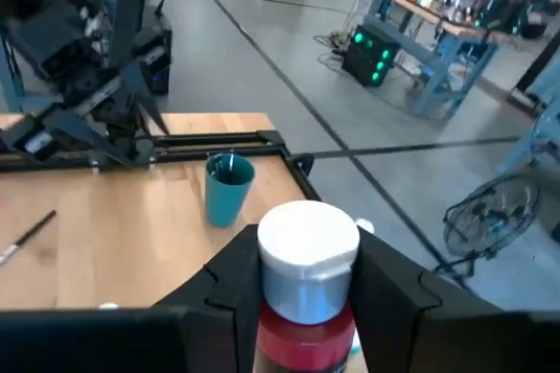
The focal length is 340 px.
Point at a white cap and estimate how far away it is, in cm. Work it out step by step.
Pixel: (307, 231)
Edge pixels: (258, 240), (358, 240)
Size in the image = 358 - 258 = 100 px
True size ~ 2.7 cm
Distance = focal length * true size / size in the image = 340 * 2.7 / 100 = 9.2 cm
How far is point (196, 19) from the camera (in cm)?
391.2
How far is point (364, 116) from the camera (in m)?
3.061
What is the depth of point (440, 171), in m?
2.645
